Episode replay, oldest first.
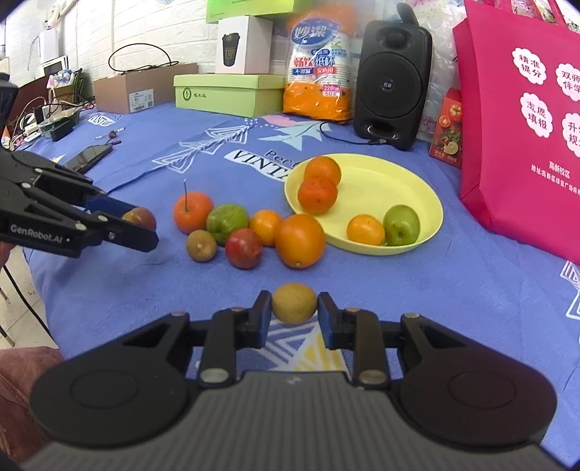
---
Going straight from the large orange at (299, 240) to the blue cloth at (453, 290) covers 146 mm.
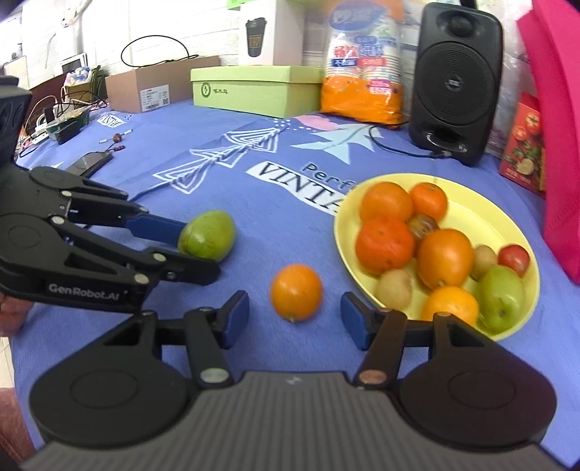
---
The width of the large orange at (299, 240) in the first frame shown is 40 mm.
